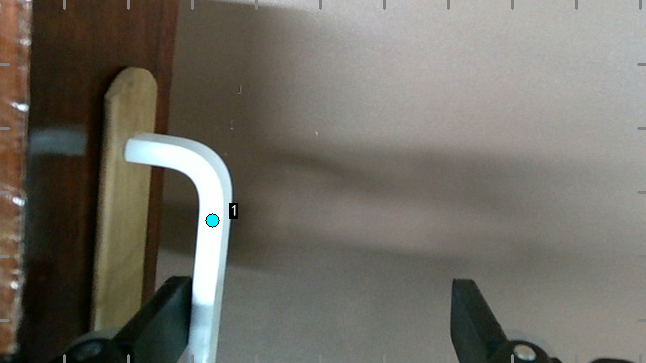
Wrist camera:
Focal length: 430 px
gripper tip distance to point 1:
5.4 cm
